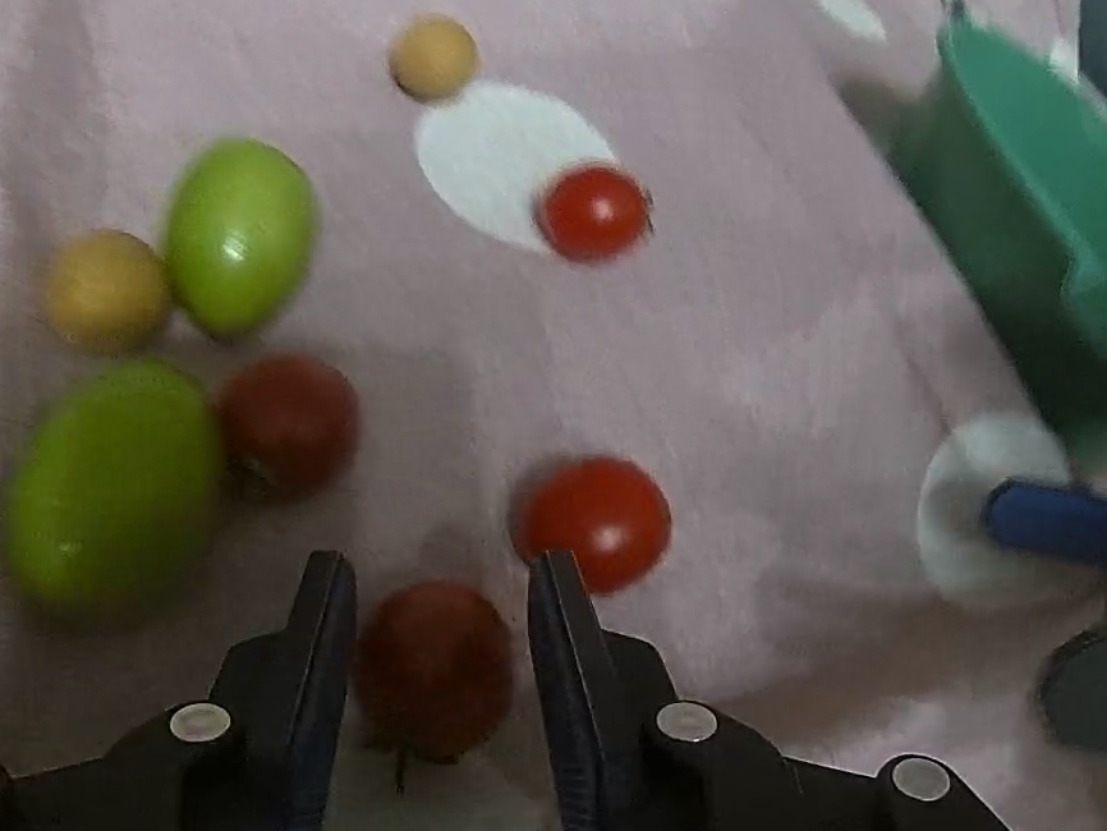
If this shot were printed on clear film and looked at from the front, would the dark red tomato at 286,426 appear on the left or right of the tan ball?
right
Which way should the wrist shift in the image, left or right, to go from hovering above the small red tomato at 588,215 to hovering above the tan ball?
left
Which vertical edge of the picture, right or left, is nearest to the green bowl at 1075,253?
right
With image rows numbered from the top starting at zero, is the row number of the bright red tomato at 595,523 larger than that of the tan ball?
yes
